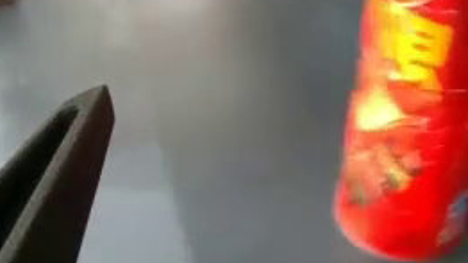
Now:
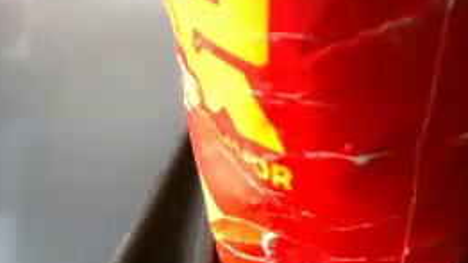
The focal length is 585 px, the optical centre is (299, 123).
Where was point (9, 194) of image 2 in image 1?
[148, 135]
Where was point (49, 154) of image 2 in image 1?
[168, 110]
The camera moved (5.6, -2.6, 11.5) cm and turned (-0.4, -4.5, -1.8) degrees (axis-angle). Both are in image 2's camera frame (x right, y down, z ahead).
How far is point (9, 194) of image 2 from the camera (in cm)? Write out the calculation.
In image 1: (148, 135)
Lens distortion: small
Without the rotation = (148, 135) rotated by (0.4, 4.5, 1.8) degrees = (196, 127)
Shift in x = 196 - 9 = 187 px
Pixels from centre = 196 - 299 = -103 px
Depth = (focal length · move right - pixels from centre · move ahead) / shift = (585 · 5.6 - (-103) · 11.5) / 187 = (3276 - (-1184.5)) / 187 = 4460.5 / 187 = 23.9 cm
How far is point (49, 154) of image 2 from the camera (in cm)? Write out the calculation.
In image 1: (168, 110)
Lens distortion: small
Without the rotation = (168, 110) rotated by (0.4, 4.5, 1.8) degrees = (216, 103)
Shift in x = 216 - 49 = 167 px
Pixels from centre = 216 - 299 = -83 px
Depth = (focal length · move right - pixels from centre · move ahead) / shift = (585 · 5.6 - (-83) · 11.5) / 167 = (3276 - (-954.5)) / 167 = 4230.5 / 167 = 25.3 cm
